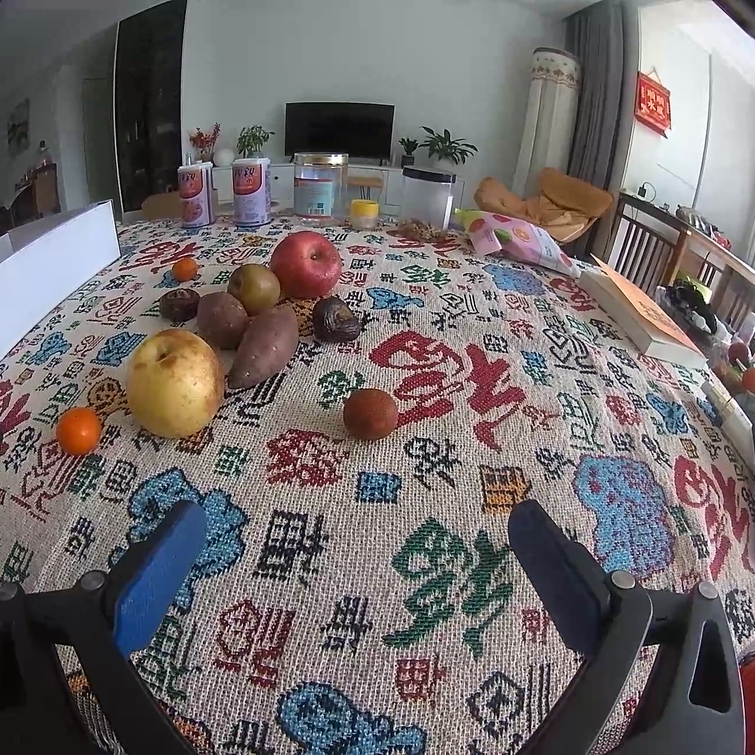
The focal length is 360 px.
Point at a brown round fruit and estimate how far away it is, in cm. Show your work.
Position in the image: (369, 414)
Edge pixels: (343, 414), (399, 414)
Size in pixels = 399 - 343 = 56 px
Physical size ≈ 3.2 cm
Distance = focal length · physical size / size in pixels = 360 · 3.2 / 56 = 20.6 cm
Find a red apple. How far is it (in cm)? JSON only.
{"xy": [305, 264], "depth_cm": 30.2}
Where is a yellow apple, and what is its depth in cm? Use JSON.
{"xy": [175, 384], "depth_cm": 17.5}
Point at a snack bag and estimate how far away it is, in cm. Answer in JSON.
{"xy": [518, 236], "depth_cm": 46.5}
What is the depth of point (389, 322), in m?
0.309
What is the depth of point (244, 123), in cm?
224.2
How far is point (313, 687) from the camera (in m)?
0.110
